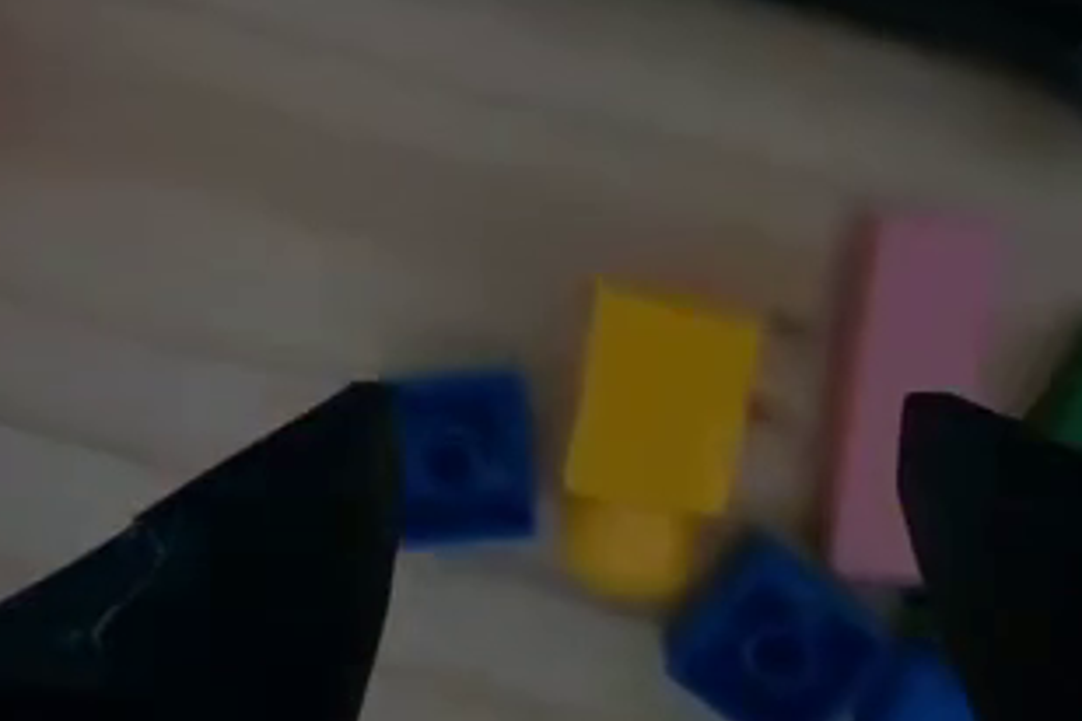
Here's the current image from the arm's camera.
### Starting from the centre of the picture, which direction leads away from the blue square block near (775, 645), right or left?
left

### To drag a selection box from the center of the blue square block near (775, 645) to the center of the yellow block near (674, 351) in top-origin pixel coordinates, would the y displacement be positive or negative?
negative

